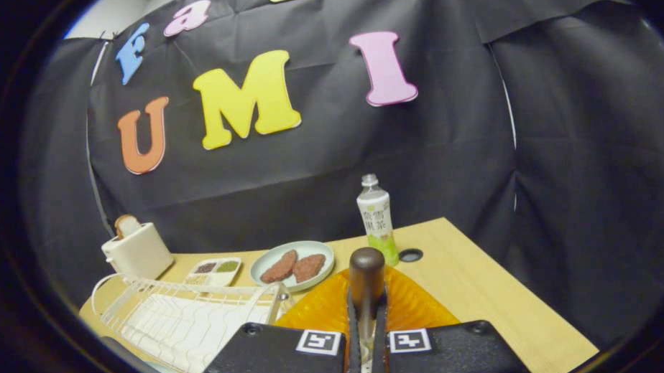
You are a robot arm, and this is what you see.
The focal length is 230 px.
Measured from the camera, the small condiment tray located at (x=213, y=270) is 54.2 centimeters away.
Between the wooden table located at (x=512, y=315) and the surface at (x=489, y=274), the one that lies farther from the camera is the surface at (x=489, y=274).
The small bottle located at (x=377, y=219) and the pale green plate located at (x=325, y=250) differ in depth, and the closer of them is the small bottle.
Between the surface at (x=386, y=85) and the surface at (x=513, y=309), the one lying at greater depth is the surface at (x=386, y=85).
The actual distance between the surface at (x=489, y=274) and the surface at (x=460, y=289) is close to 6.8 centimeters.
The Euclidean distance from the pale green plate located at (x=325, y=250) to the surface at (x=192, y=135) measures 62.1 centimeters.
